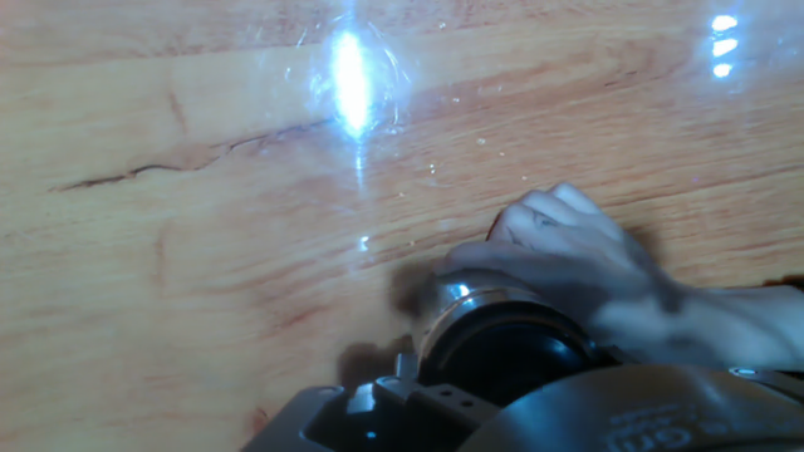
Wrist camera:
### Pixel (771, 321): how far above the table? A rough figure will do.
around 5 cm

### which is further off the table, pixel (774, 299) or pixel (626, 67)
pixel (774, 299)

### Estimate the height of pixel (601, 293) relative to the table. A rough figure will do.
around 5 cm

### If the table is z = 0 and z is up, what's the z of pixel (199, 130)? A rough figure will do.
around 0 cm

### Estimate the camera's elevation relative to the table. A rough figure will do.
around 29 cm

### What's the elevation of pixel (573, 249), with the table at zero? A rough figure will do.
around 4 cm

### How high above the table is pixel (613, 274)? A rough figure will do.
around 4 cm

